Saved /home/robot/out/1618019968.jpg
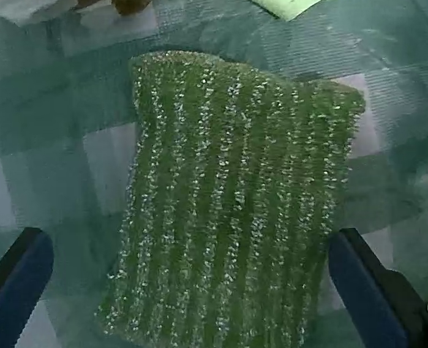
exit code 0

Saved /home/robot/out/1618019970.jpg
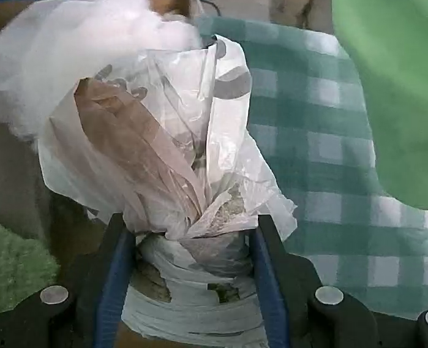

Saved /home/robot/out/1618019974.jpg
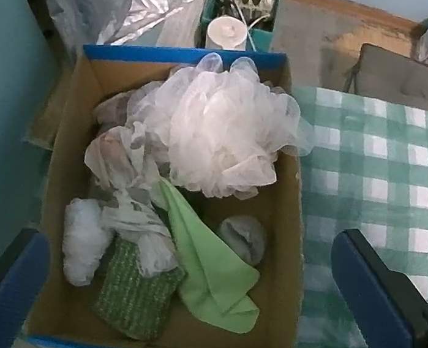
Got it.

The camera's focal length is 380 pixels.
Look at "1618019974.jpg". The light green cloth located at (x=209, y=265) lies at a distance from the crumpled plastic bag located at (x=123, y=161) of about 13.5 centimetres.
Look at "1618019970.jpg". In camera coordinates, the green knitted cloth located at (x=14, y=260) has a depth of 24.5 centimetres.
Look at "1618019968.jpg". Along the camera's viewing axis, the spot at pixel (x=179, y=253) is 11.9 centimetres out.
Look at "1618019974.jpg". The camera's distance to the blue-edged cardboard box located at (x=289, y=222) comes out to 34.4 centimetres.
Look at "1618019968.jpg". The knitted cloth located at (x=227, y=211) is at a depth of 11.7 centimetres.
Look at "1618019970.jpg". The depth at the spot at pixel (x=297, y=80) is 36.8 centimetres.
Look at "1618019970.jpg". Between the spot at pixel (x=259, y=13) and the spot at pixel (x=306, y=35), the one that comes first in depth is the spot at pixel (x=306, y=35).
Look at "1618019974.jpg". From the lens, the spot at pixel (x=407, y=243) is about 42.0 centimetres away.
